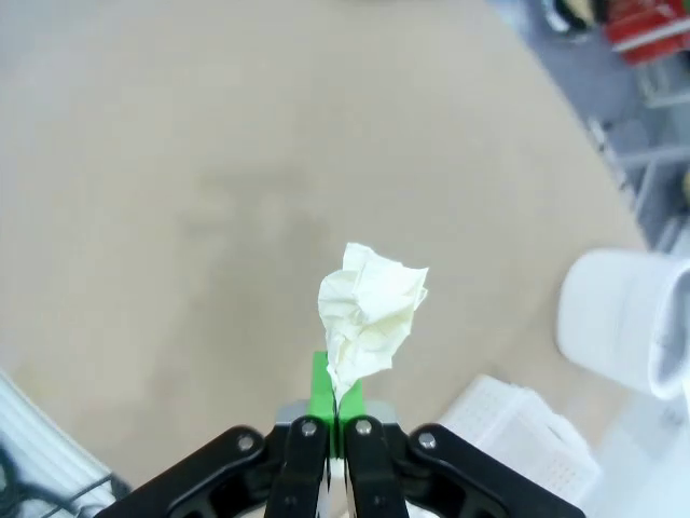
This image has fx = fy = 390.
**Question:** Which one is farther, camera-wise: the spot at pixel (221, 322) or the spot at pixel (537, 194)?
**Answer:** the spot at pixel (537, 194)

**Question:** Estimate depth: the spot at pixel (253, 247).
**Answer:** 0.303 m

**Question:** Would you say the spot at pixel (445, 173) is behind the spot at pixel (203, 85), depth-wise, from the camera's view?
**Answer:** yes

